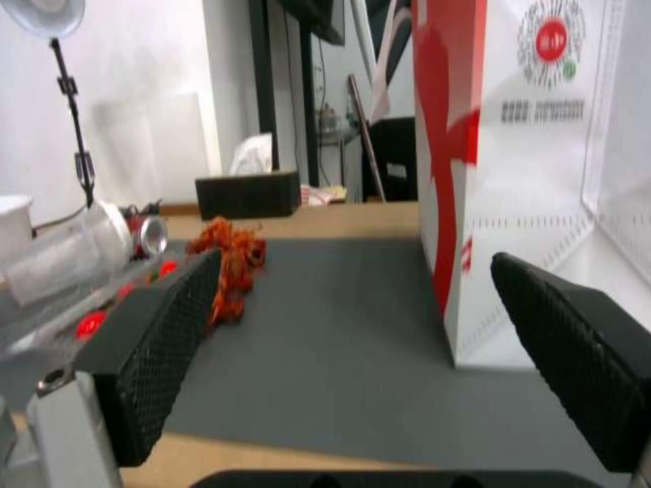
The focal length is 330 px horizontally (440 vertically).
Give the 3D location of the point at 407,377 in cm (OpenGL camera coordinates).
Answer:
(6.7, -8.2, -26.7)

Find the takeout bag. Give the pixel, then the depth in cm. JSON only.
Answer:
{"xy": [536, 169], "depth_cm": 22.9}

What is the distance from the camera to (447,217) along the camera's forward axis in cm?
28.5

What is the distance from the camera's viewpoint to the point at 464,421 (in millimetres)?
224

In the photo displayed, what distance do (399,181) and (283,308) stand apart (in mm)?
2528

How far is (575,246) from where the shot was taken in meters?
0.23

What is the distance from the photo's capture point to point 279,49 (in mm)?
1044

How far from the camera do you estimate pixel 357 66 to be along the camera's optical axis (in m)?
2.59

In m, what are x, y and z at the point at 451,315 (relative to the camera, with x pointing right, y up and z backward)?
(0.106, -0.046, -0.276)

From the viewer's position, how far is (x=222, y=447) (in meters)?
0.23

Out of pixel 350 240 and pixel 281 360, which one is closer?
pixel 281 360

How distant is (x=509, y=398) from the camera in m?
0.24

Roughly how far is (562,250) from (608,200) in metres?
0.04

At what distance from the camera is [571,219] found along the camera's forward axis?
23.2 cm

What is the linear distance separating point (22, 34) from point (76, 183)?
1.043ft

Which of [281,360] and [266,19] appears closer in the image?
[281,360]

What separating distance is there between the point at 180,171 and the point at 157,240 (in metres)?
0.31

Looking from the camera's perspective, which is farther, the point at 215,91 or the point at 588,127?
the point at 215,91
